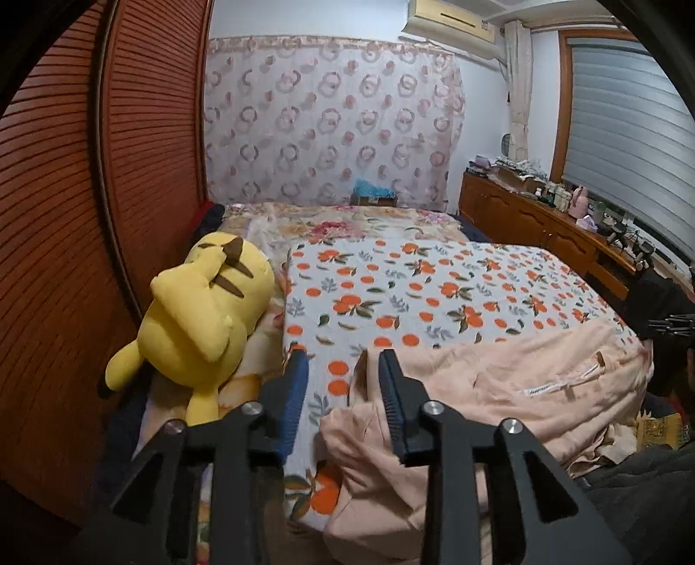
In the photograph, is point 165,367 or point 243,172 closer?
point 165,367

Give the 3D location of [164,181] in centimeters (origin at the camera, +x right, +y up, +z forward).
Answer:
(-63.8, 38.0, 73.3)

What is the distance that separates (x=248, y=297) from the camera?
58.3cm

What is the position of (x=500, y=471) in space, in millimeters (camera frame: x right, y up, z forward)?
(43, -51, 52)

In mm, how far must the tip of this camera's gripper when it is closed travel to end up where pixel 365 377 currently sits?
130

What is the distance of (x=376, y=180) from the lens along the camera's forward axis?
7.053 ft

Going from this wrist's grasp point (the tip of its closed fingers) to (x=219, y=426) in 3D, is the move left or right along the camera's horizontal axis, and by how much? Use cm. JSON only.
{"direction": "left", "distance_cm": 3.8}

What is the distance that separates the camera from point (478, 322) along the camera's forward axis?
13.30 inches

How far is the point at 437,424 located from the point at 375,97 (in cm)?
232.2

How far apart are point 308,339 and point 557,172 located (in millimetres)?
2351

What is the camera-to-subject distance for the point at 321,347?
0.292 metres

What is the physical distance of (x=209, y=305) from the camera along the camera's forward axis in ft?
1.425

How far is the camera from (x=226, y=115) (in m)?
1.627

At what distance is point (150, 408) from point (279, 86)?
2163mm

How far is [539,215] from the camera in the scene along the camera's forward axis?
139.3cm

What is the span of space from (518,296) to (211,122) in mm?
2271

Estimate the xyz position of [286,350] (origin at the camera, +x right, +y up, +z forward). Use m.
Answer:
(-0.063, -0.068, 0.282)

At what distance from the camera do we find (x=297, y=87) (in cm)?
161.4

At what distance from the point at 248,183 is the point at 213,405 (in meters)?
1.977

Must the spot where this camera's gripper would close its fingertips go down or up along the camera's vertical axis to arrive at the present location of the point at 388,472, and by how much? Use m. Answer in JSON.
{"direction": "down", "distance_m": 0.092}

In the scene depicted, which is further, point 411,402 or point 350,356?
point 350,356

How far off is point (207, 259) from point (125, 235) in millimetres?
331

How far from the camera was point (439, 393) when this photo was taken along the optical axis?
0.239 m

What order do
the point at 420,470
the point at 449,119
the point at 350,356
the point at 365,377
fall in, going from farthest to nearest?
the point at 449,119 > the point at 350,356 > the point at 365,377 > the point at 420,470

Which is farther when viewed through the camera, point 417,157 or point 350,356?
point 417,157

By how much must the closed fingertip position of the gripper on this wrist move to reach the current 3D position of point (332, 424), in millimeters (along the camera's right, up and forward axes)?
(-10, -71, 59)

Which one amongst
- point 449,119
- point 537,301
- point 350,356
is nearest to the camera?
point 350,356
